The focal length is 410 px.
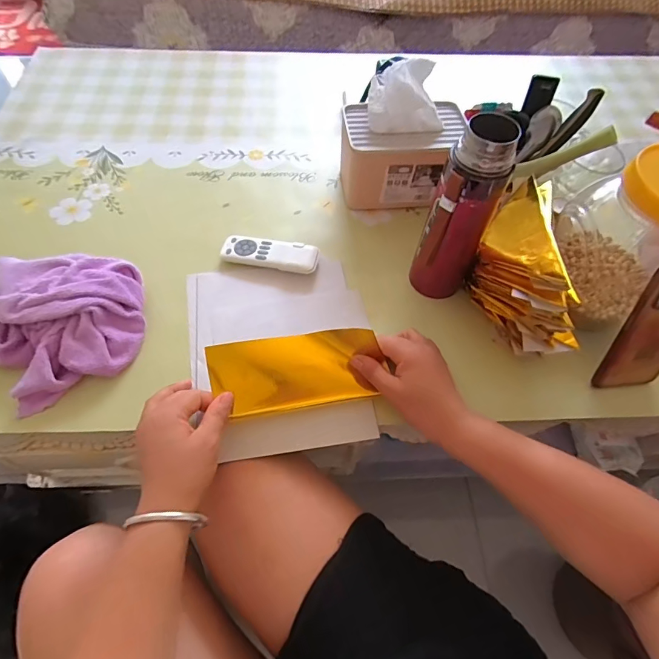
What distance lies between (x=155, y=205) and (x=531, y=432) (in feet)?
1.928

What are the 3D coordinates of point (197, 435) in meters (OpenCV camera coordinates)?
(-0.117, 0.094, 0.367)

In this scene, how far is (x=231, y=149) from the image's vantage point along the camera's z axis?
0.672 meters

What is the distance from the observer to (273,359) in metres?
0.443

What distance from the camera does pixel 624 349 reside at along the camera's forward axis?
432 millimetres

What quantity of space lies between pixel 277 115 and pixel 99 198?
32.3 cm

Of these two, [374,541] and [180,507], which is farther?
[374,541]

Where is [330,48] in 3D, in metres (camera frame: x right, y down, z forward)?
(0.003, -0.787, 1.154)

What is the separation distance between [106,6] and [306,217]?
1024 mm

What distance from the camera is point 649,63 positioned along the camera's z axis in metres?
0.807

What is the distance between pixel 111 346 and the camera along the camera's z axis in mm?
457

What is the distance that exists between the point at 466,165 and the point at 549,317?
0.182m

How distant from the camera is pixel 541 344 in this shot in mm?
455

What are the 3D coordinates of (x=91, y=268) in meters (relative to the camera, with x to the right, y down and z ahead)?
(-0.282, -0.072, 0.488)

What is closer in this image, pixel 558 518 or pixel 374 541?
pixel 558 518

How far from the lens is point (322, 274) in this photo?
544 millimetres

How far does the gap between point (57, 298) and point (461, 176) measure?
0.439 m

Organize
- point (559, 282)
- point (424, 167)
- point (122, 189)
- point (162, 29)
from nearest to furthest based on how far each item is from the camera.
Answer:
point (559, 282), point (424, 167), point (122, 189), point (162, 29)

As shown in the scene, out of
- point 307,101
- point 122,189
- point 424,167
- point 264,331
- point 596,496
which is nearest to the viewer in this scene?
point 596,496

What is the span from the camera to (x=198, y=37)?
1.144 meters

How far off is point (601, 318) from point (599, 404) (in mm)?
99

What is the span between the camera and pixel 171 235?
0.573 metres

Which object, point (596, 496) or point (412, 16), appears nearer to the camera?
point (596, 496)
